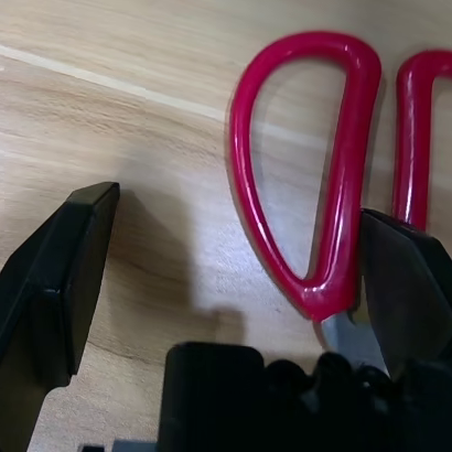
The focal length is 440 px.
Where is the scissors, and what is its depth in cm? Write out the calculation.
Location: (324, 297)
Edges: (304, 32), (307, 315)
Span in the image = √((307 - 304)² + (315 - 32)²) = 283 px
True span ≈ 8.2 cm
Depth = focal length × true span / span in the image = 440 × 8.2 / 283 = 12.7 cm
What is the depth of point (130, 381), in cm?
11.5
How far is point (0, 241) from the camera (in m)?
0.121
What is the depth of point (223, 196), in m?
0.125
